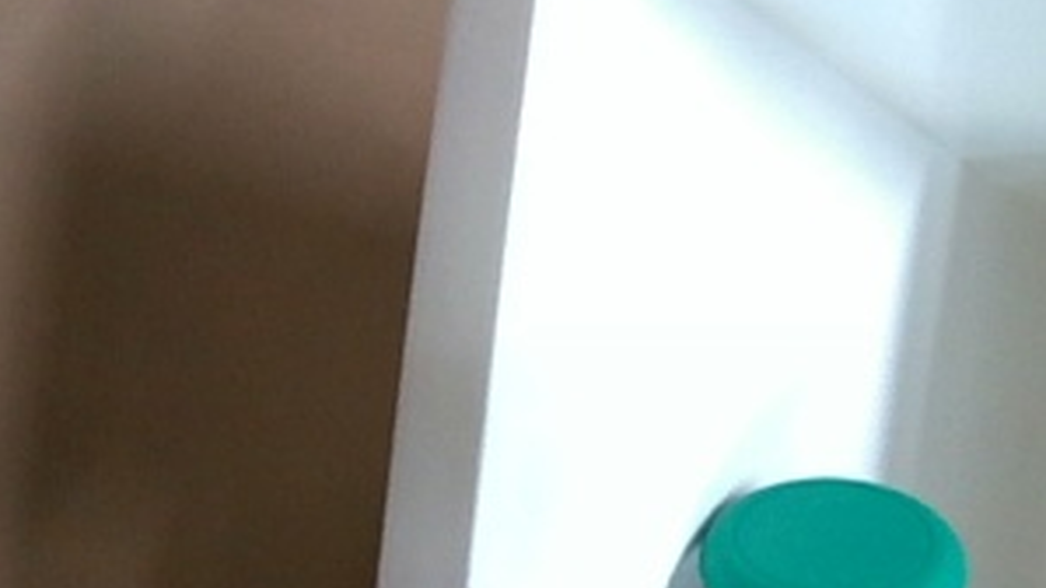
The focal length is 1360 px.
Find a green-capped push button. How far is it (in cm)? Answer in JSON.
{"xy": [834, 565], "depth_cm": 21.6}
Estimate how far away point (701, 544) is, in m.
0.23
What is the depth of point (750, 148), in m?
0.22
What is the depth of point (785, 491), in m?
0.23
